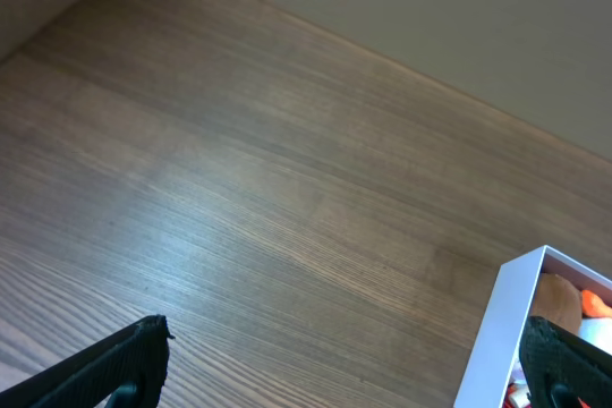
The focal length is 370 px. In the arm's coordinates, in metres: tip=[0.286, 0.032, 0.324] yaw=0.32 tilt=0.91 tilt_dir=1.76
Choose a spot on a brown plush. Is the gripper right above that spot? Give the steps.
Brown plush: at (557, 298)
Where the gripper would land: (292, 368)
Offset right in the image ≈ 0.273 m
Offset up in the image ≈ 0.071 m
Image right, in the arm's axes = (cos(yaw), sin(yaw)) = (cos(0.32), sin(0.32)) = (0.949, 0.315)
Image up, in the arm's axes = (-sin(yaw), cos(yaw)) = (-0.315, 0.949)
Move = offset right · image right + offset up · image up = 0.273 · (0.949, 0.315) + 0.071 · (-0.315, 0.949) = (0.237, 0.153) m
Goal = tip + move = (0.286, 0.032) + (0.237, 0.153) = (0.523, 0.185) m
Distance to move = √(0.237² + 0.153²) = 0.282 m
Lined up (within 0.02 m)? 0.282 ≥ 0.02, so no
